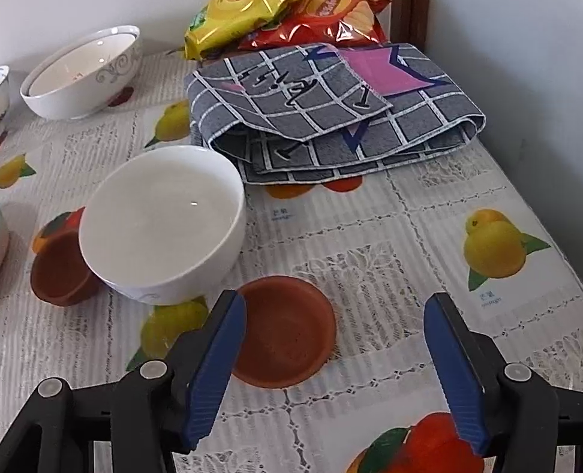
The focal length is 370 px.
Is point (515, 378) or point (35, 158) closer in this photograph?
point (515, 378)

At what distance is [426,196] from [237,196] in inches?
6.15

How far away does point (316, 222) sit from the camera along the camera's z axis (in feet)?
0.94

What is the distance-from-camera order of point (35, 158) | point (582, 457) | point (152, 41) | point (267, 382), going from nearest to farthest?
point (582, 457), point (267, 382), point (35, 158), point (152, 41)

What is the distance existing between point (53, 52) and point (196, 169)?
48.3 centimetres

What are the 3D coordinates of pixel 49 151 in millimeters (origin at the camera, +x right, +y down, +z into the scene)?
(-312, -99, 389)

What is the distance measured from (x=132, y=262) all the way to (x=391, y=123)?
24.4cm

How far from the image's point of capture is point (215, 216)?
0.27m

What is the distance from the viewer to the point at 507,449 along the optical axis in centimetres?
5.1

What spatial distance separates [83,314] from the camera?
259mm

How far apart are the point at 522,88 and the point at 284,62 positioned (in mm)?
301

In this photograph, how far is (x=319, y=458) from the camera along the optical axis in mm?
187

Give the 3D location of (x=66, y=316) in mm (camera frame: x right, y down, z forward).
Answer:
(-185, 68, 258)

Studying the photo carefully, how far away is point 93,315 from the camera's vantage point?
258 mm

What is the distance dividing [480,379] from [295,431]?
0.16m

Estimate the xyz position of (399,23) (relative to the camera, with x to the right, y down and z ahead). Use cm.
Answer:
(18.5, -37.8, 56.0)

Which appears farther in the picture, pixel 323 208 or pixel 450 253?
pixel 323 208

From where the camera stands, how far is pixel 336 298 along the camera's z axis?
248mm

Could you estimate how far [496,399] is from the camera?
0.216ft

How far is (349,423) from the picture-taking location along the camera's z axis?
19.7 cm

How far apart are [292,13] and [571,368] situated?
1.623ft

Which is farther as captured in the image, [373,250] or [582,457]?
[373,250]

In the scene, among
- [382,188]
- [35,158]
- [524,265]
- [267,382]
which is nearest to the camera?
[267,382]
